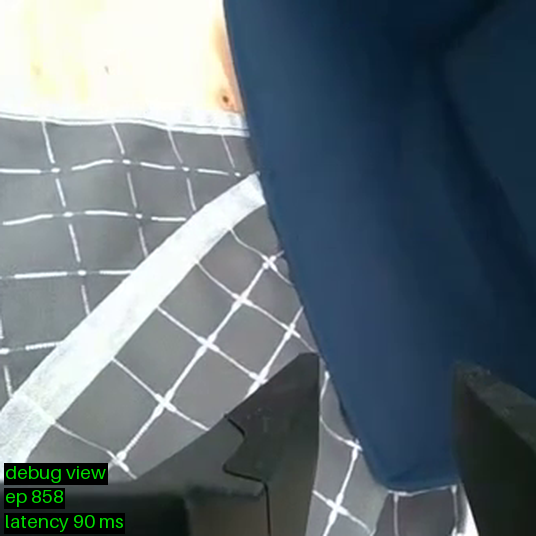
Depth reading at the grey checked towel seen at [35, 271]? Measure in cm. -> 23.9
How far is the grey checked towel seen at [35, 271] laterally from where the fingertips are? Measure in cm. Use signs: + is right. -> -15.1
